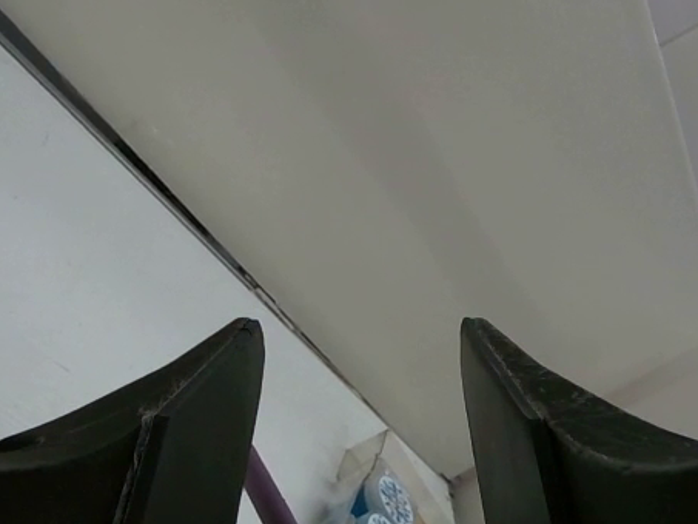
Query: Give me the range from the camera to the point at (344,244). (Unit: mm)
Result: 789 millimetres
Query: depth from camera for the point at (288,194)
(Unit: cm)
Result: 74.3 centimetres
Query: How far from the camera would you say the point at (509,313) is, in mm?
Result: 879 millimetres
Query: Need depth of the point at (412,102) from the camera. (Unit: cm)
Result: 68.2 centimetres
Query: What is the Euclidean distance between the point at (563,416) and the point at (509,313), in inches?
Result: 32.5 inches
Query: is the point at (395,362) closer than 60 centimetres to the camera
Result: no
